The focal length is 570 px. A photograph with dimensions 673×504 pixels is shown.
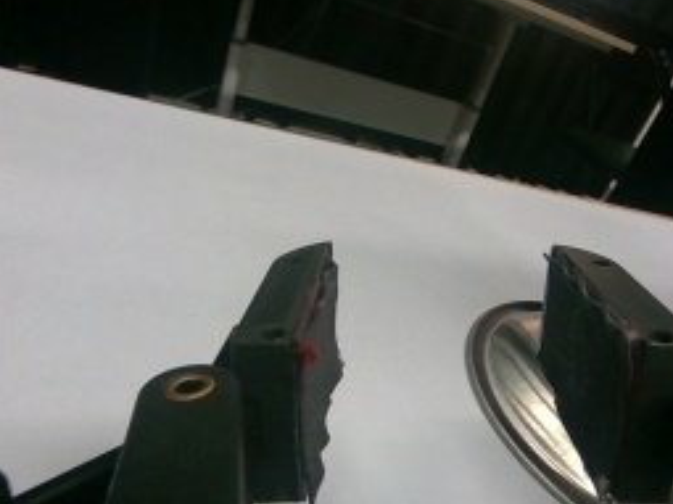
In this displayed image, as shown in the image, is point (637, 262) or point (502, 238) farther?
point (637, 262)

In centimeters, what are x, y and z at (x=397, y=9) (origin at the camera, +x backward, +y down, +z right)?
(-165.7, -69.4, 17.7)

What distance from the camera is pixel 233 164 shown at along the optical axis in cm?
31.4

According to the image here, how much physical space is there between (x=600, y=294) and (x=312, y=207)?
22.7 centimetres

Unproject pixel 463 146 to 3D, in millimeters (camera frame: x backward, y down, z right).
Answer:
(-1800, -333, 404)

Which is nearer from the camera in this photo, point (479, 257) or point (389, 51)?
point (479, 257)

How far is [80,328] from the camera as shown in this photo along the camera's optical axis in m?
0.181

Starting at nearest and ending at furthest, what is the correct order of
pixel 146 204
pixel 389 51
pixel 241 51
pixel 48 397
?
pixel 48 397 < pixel 146 204 < pixel 241 51 < pixel 389 51

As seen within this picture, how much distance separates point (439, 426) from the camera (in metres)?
0.189

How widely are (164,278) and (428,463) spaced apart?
0.114 meters

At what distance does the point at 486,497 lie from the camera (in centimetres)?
16.8

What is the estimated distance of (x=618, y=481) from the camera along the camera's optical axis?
2.93 inches

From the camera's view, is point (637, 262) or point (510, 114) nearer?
point (637, 262)

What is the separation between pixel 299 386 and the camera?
76 millimetres

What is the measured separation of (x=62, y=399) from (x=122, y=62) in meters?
1.576

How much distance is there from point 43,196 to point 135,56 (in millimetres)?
1427

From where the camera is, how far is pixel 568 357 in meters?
0.091

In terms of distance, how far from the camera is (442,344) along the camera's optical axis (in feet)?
0.756

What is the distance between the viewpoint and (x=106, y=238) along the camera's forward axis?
0.737 feet

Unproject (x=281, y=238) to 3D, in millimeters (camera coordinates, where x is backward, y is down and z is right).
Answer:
(-265, -6, -24)

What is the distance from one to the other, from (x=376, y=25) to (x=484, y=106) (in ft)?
1.492

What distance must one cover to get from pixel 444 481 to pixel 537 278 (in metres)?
0.175

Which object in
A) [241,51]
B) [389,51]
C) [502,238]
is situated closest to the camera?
[502,238]
